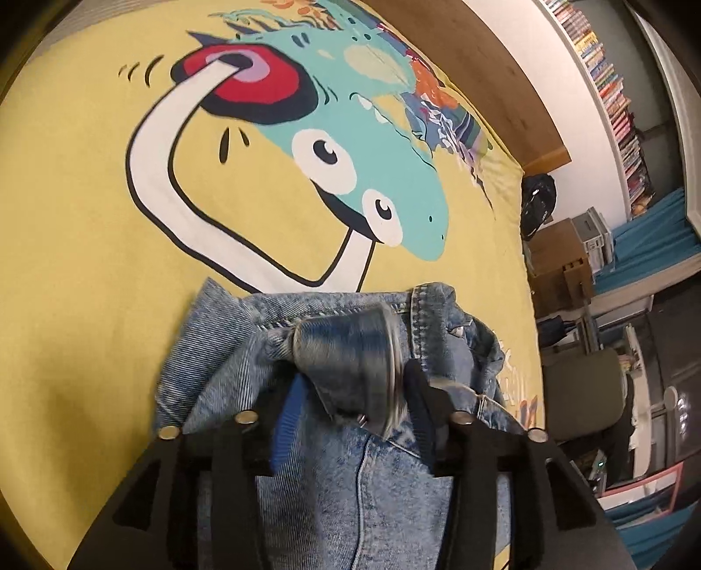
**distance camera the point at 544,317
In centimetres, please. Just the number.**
156.5

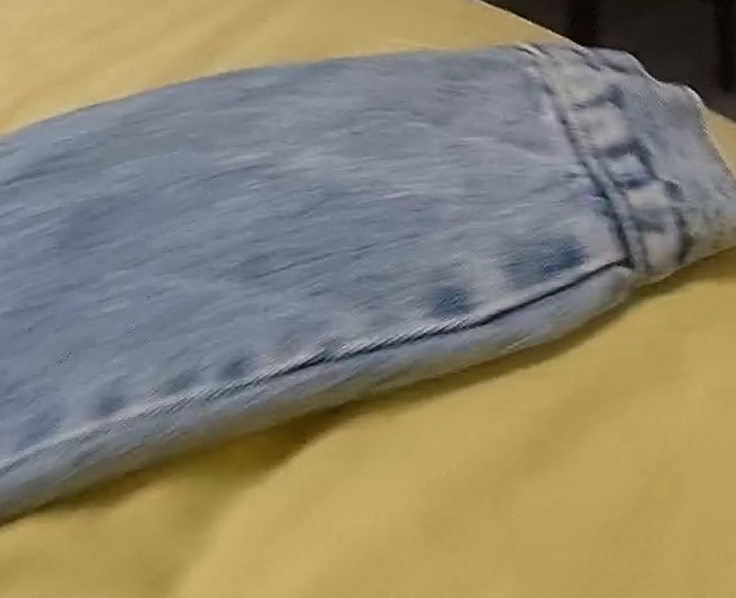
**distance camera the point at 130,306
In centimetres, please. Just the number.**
17.7

